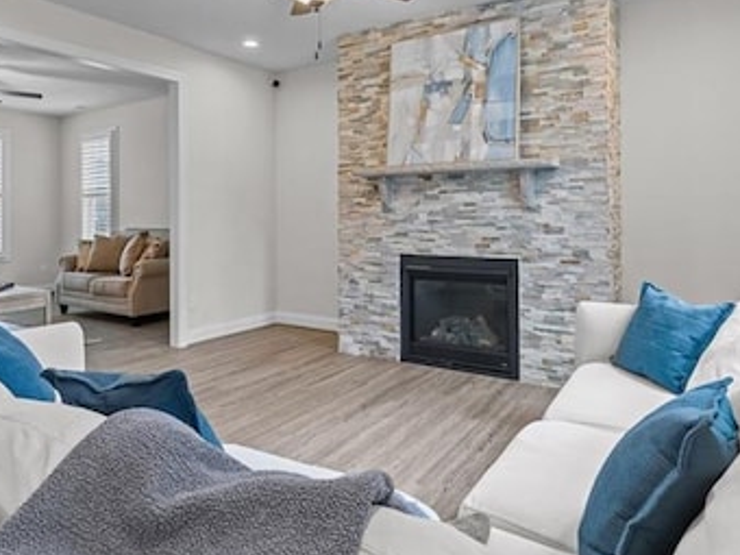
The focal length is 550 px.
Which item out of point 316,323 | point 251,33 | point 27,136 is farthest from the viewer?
point 27,136

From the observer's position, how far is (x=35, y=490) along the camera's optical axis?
833mm

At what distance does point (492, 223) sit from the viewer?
4028 mm

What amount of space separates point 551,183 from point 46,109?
6.94m

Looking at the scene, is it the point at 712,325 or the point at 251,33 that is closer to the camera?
the point at 712,325

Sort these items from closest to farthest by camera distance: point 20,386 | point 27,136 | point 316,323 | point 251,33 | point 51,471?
point 51,471
point 20,386
point 251,33
point 316,323
point 27,136

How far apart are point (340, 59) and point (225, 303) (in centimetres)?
255

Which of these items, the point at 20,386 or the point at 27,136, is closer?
the point at 20,386

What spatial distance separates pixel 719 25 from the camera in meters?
3.60

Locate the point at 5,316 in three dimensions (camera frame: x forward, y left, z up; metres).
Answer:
(6.27, 4.23, -0.41)

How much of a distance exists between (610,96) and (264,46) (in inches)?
116

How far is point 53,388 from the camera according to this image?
1450mm

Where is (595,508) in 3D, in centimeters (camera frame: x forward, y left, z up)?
(118, -45, -45)

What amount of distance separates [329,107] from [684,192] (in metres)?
3.23

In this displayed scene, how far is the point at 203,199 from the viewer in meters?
4.98

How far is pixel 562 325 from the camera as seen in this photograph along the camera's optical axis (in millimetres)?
3834

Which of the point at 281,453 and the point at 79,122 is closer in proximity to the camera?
the point at 281,453

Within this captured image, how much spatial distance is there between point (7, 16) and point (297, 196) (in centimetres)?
297

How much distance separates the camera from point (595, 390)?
231 centimetres

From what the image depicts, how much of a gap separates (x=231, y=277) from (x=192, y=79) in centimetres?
193

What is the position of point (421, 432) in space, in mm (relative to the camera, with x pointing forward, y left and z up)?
(3096, -267, -803)

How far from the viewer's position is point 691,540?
38.0 inches

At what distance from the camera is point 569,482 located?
5.16 ft
